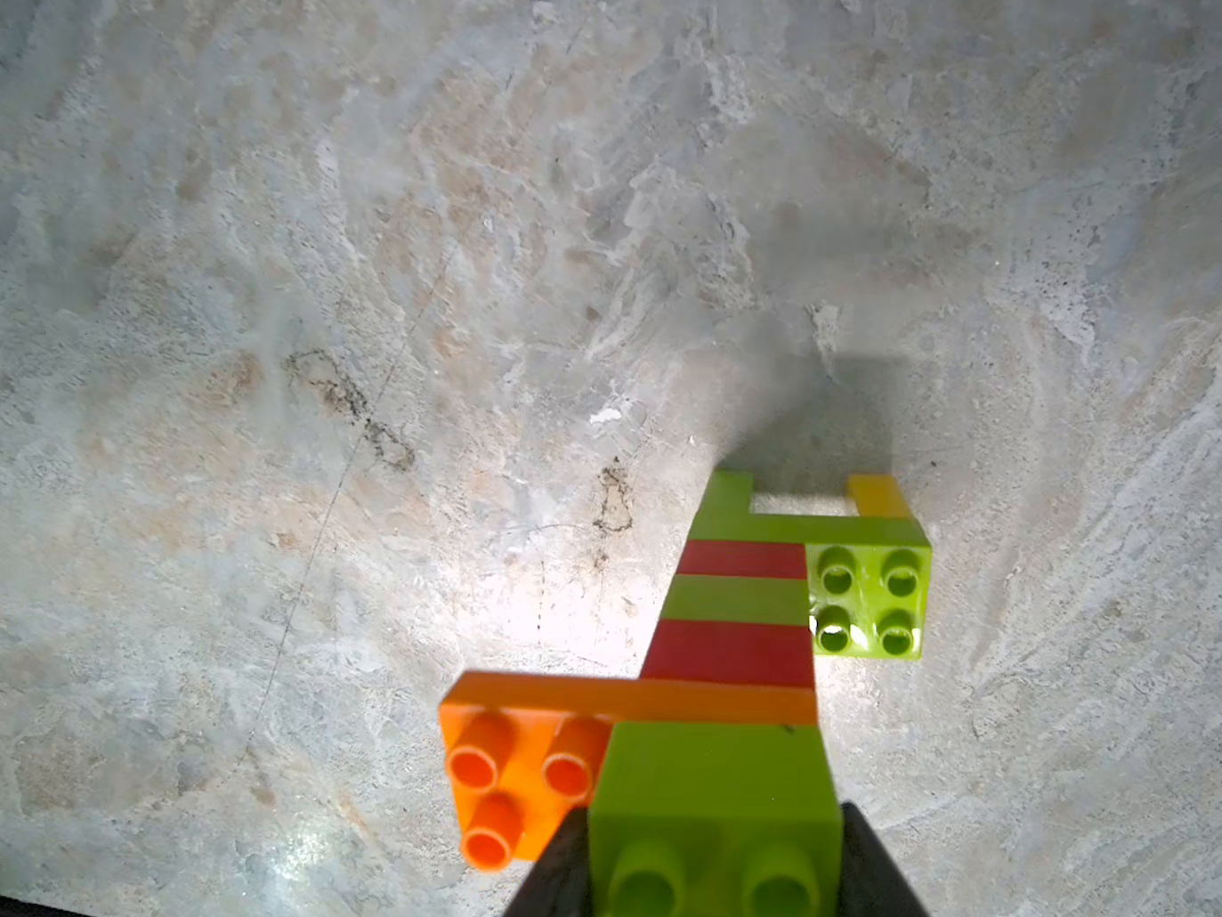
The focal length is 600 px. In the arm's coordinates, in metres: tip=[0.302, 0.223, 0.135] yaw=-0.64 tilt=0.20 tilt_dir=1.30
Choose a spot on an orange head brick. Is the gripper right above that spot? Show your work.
Orange head brick: at (520, 772)
Going straight down, the gripper lands at: (704, 838)
Gap right in the picture: about -0.029 m
Gap up in the picture: about 0.009 m
Picture right, in the arm's axes = (cos(yaw), sin(yaw)) = (cos(-0.64), sin(-0.64)) = (0.802, -0.597)
Picture up, in the arm's axes = (-sin(yaw), cos(yaw)) = (0.597, 0.802)
Move = gap right * picture right + gap up * picture up = -0.029 * (0.802, -0.597) + 0.009 * (0.597, 0.802) = (-0.018, 0.025) m
New position = tip + move = (0.302, 0.223) + (-0.018, 0.025) = (0.284, 0.248) m
Distance to move = sqrt((-0.018)^2 + 0.025^2) = 0.031 m
Lined up (within 0.02 m)? 0.031 >= 0.02, so no
